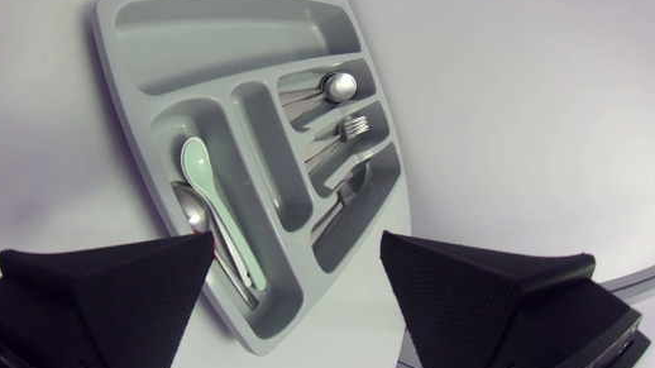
Of the point at [292, 315] and the point at [517, 156], the camera is closer to the point at [292, 315].
Looking through the camera, the point at [153, 266] is about 7 cm away.
The direct distance between the point at [292, 315] and the point at [517, 156] works out to 61 cm.
In this photo, of the point at [373, 286] and the point at [414, 331], the more distant one is the point at [373, 286].
The distance between the lens and the point at [268, 98] is 22 cm.
The range from the camera to the point at [445, 184] is 68 cm.
Going straight from the point at [268, 98] to the point at [414, 331] covers 20 cm.
As the crow flies, the point at [373, 286] to the point at [153, 266] is 42 cm.
